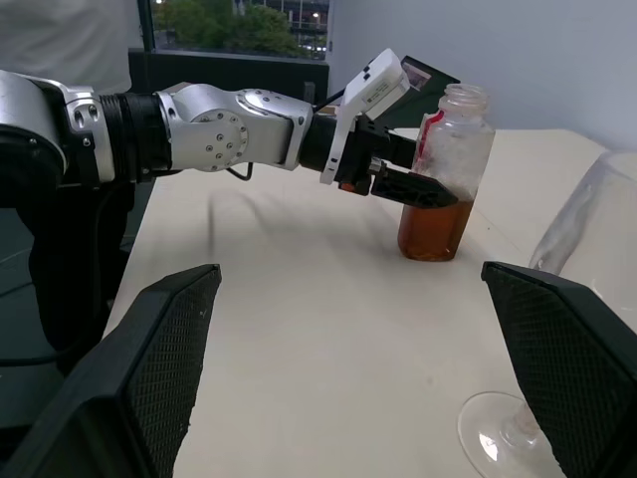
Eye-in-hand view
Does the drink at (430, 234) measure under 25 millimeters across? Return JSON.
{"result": false}

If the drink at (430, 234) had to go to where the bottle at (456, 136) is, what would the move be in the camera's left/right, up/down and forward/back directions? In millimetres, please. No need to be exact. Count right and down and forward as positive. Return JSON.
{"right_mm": 7, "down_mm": -77, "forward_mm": -48}

